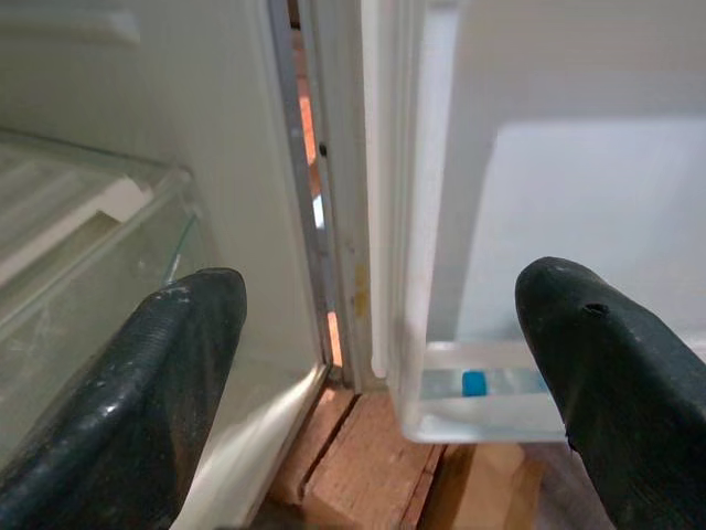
Q: Camera-wise, point column 421, row 168 or point column 339, row 170, which is closer?
A: Point column 421, row 168.
Q: Please report the distance between the lens and point column 412, row 506. Give it in cm.
A: 44.0 centimetres.
Q: Estimate the distance between the camera and point column 236, row 184. Give it in cm.
A: 32.0 centimetres.
Q: How far is point column 330, row 102 from me, looking through this camera? Give it in cm.
A: 25.5 centimetres.
Q: Give me the range from the camera to point column 309, row 276. Give it in cm.
A: 36.9 centimetres.
Q: Find the distance between point column 421, row 168 and point column 621, row 494. Give it in cm.
A: 14.2 centimetres.
